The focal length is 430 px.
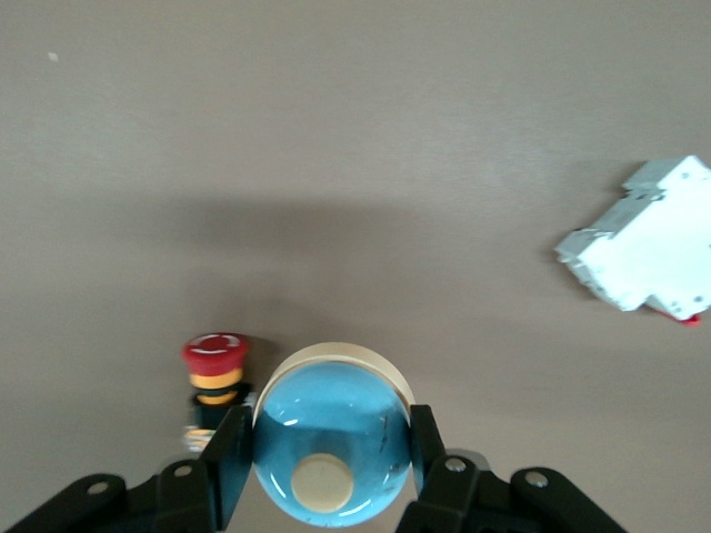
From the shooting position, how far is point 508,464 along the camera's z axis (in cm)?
28.8

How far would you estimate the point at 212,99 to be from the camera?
25.9 centimetres

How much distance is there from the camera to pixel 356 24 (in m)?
0.24

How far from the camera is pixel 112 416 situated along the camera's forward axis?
0.996ft

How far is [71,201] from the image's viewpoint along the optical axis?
277 millimetres

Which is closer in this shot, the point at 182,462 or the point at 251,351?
the point at 182,462

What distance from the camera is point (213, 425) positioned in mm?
268

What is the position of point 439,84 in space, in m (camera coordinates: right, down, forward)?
(0.047, -0.106, 0.247)

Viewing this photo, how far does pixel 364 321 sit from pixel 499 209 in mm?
108

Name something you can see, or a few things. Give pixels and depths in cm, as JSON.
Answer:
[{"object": "white breaker", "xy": [648, 247], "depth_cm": 22.2}, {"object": "red push button", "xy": [217, 373], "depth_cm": 25.8}, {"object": "blue bell", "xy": [330, 442], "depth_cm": 13.9}]

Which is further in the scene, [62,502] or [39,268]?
[39,268]

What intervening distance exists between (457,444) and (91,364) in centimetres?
25.8

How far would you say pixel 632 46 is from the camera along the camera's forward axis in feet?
0.78

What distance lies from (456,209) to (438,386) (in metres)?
0.12

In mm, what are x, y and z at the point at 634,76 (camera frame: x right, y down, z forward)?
(156, -108, 239)

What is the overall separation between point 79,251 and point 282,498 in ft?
0.75

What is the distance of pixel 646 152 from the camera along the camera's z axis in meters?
0.25

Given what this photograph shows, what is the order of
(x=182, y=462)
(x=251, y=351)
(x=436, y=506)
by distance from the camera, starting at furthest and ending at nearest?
(x=251, y=351) → (x=182, y=462) → (x=436, y=506)
